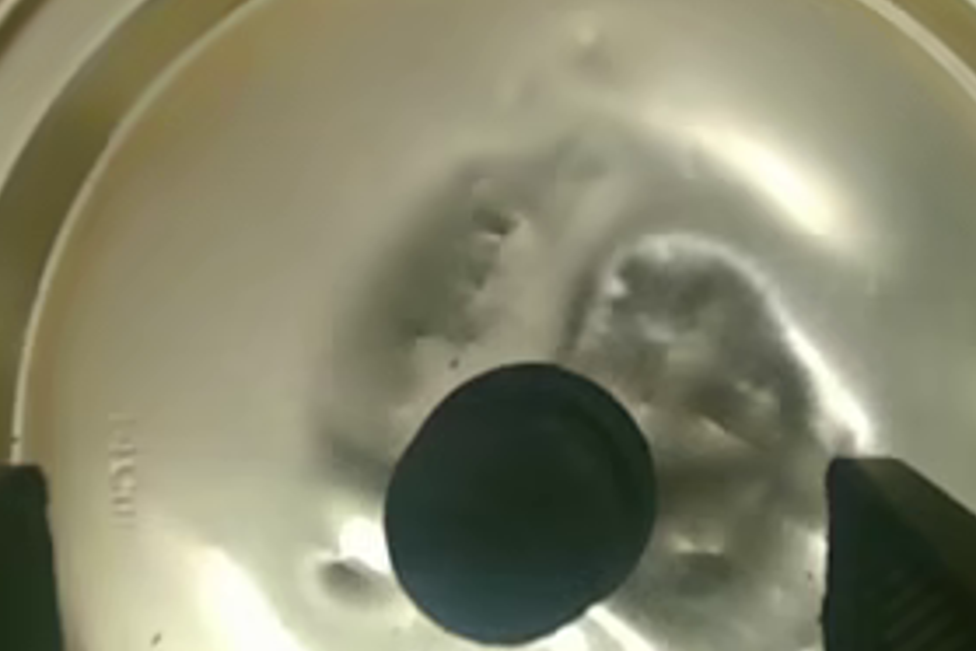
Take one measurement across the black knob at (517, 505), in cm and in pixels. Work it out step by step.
Physical span ~ 2.5 cm
Edge pixels: (427, 415), (608, 596)
Span in the image = sqrt((608 - 427)**2 + (596 - 415)**2) = 256 px
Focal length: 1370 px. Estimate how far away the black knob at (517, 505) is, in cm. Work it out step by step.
Distance from the camera = focal length * physical span / span in the image = 1370 * 2.5 / 256 = 13.4 cm
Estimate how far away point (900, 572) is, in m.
0.099
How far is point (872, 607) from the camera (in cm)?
10.6
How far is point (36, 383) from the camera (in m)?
0.169
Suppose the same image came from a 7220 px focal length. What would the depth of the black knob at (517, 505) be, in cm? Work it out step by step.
Distance from the camera = focal length * physical span / span in the image = 7220 * 2.5 / 256 = 70.5 cm
